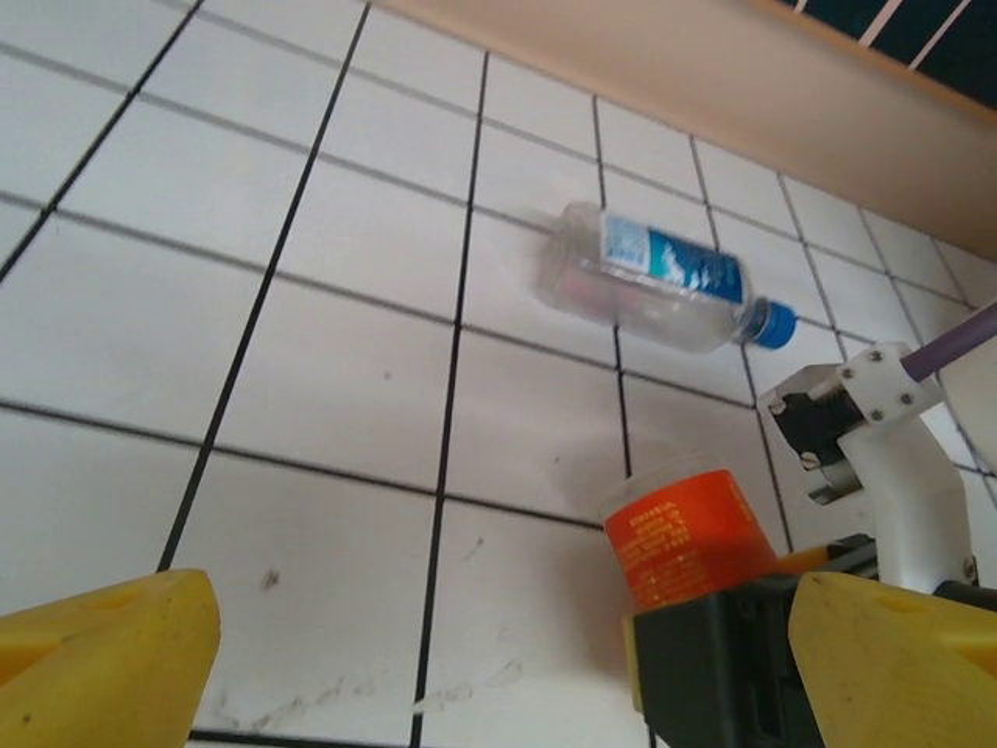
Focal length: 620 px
> How far forward of the tool tip is the blue cap, along the tool axis in centimeters?
28.6
> Approach-axis distance from fingertips to the orange label, please. I need it in centimeters.
11.8
> How far the fingers are from the blue-capped bottle in centimeters?
26.9
